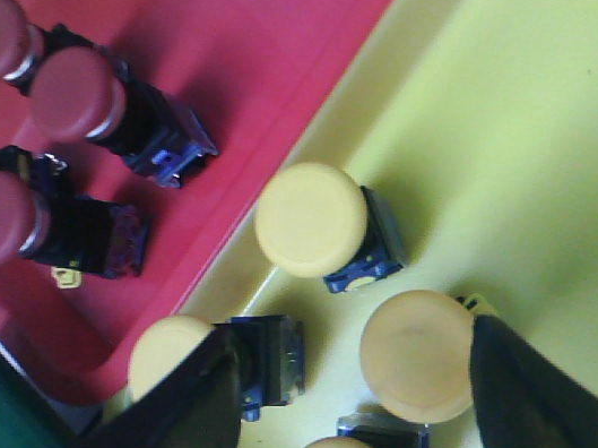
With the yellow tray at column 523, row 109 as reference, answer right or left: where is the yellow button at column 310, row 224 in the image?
left
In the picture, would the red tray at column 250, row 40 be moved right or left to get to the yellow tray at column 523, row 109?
right
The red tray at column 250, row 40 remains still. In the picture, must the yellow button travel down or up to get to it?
up
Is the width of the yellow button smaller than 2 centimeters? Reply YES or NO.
NO
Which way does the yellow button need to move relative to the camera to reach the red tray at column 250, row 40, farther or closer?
farther
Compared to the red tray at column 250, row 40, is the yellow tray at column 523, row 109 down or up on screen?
down
